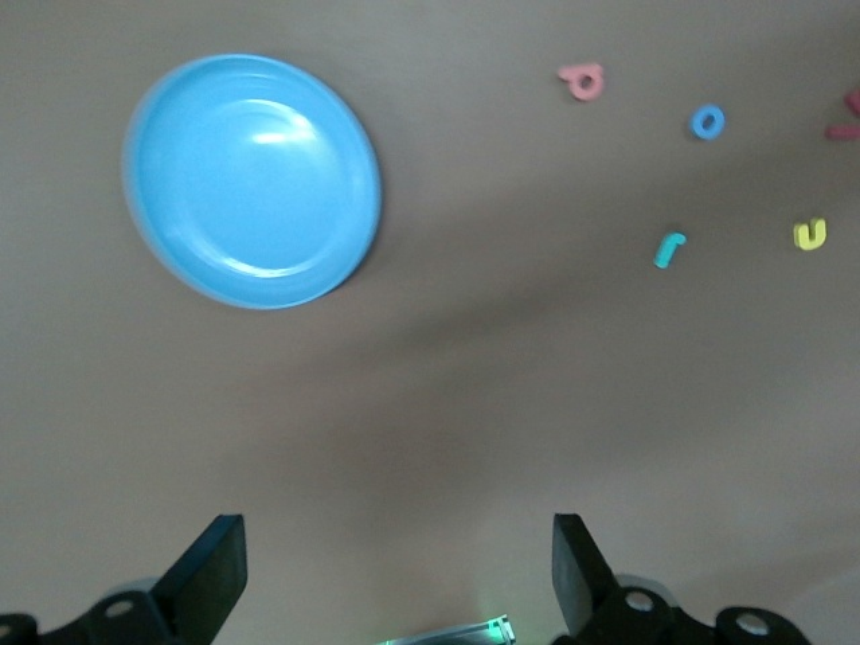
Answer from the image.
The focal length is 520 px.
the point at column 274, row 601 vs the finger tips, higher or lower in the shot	Lower.
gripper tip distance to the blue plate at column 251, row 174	352 mm.
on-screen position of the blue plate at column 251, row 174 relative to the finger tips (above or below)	Above.
